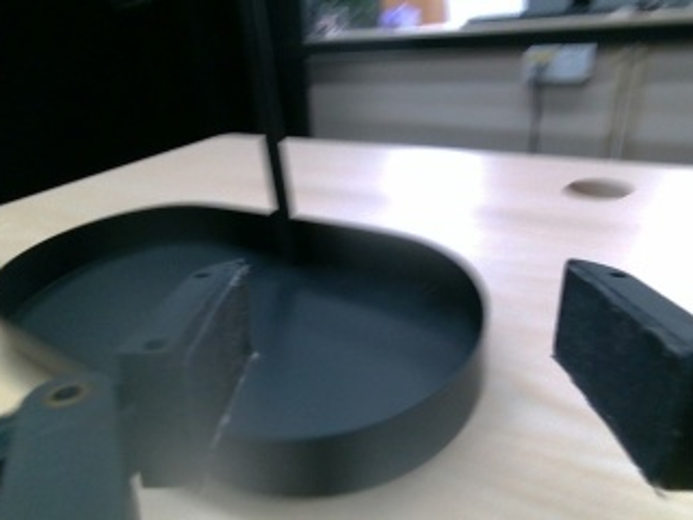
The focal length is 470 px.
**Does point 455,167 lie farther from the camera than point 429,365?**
Yes.

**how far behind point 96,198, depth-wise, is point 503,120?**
907 millimetres.

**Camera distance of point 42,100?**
905 millimetres or so.

